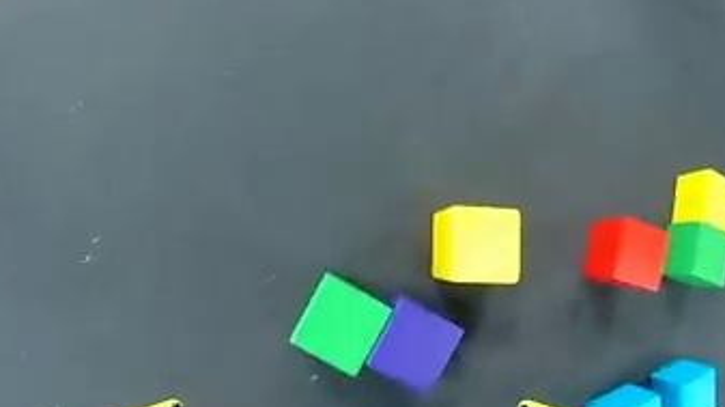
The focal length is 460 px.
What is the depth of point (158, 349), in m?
0.19
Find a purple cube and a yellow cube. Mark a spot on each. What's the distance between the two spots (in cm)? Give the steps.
Purple cube: pixel (418, 341), depth ~ 17.4 cm
Yellow cube: pixel (474, 237), depth ~ 17.7 cm
Offset in the image plane ~ 4.6 cm
Depth offset = 17.7 - 17.4 = 0.3 cm
Straight-line distance = sqrt(offset in the image plane**2 + depth offset**2) = sqrt(4.6**2 + 0.3**2) = 4.6 cm
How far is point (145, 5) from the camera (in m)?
0.20
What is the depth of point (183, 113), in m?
0.20
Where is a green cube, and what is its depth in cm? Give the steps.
Location: (340, 324)
Edge pixels: (321, 360), (360, 289)
Size in pixels = sqrt((360 - 321)**2 + (360 - 289)**2) = 81 px
Actual size ~ 3.2 cm
Distance from the camera = focal length * actual size / size in pixels = 460 * 3.2 / 81 = 18.2 cm
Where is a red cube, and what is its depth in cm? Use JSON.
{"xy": [627, 253], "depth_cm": 18.5}
